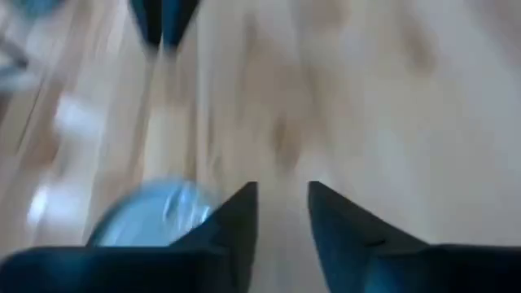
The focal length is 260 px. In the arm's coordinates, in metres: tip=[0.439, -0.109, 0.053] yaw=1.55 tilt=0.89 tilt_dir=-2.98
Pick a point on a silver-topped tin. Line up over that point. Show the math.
Silver-topped tin: pixel (154, 216)
Going straight down, the gripper lands at: (300, 226)
Gap right in the picture ≈ -0.076 m
Gap up in the picture ≈ 0.001 m
Picture right, in the arm's axes = (cos(yaw), sin(yaw)) = (cos(1.55), sin(1.55)) = (0.021, 1.000)
Picture up, in the arm's axes = (-sin(yaw), cos(yaw)) = (-1.000, 0.021)
Move = gap right * picture right + gap up * picture up = -0.076 * (0.021, 1.000) + 0.001 * (-1.000, 0.021) = (-0.003, -0.076) m
Target = tip + move = (0.439, -0.109) + (-0.003, -0.076) = (0.436, -0.185) m
Distance to move = sqrt((-0.003)^2 + (-0.076)^2) = 0.076 m
Lined up already (within 0.02 m)? 0.076 >= 0.02, so no
